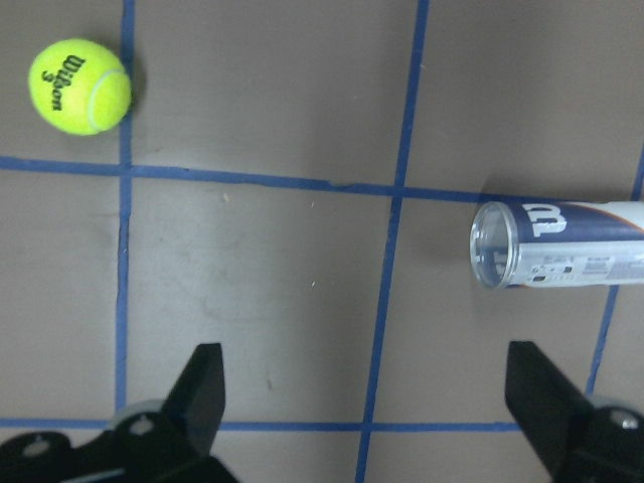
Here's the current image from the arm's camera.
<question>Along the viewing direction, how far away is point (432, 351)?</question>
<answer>About 47.2 cm.</answer>
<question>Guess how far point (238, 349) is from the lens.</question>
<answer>About 44.5 cm.</answer>
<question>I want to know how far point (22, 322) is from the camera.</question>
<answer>About 41.4 cm.</answer>
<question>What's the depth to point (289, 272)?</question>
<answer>About 43.5 cm.</answer>
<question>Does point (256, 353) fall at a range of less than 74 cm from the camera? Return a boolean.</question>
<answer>True</answer>
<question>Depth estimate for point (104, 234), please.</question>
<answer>About 40.7 cm.</answer>
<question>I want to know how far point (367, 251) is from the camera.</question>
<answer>About 44.0 cm.</answer>
